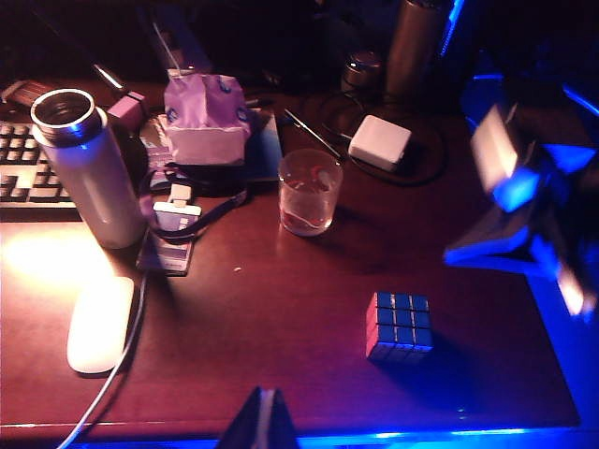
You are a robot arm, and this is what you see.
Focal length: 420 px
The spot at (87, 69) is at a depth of 73.4 cm.
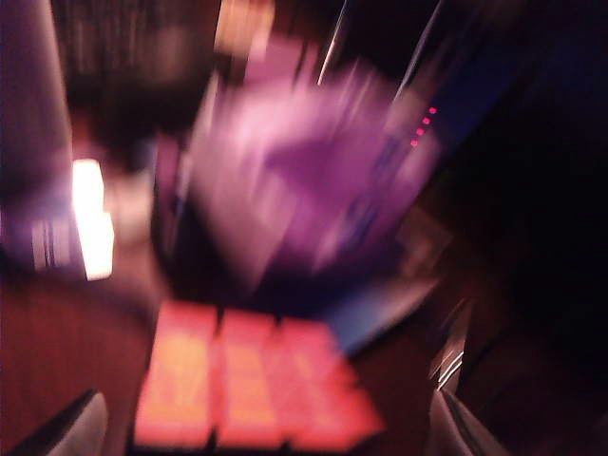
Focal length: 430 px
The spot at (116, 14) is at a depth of 35.7 cm.
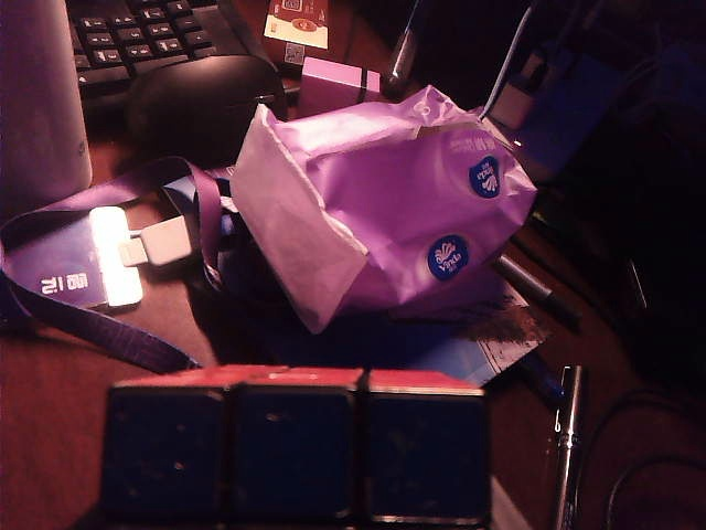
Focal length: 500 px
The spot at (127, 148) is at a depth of 30.6 cm.
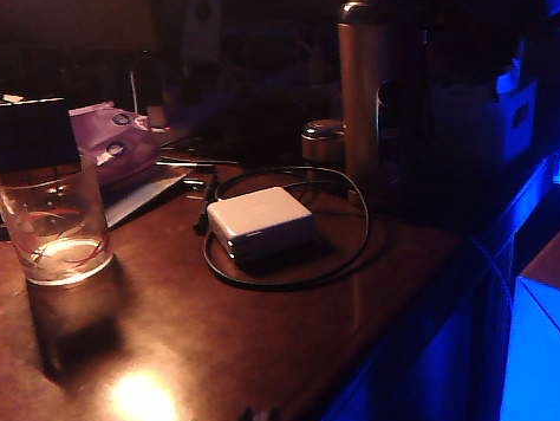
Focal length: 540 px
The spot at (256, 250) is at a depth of 46.0 cm.
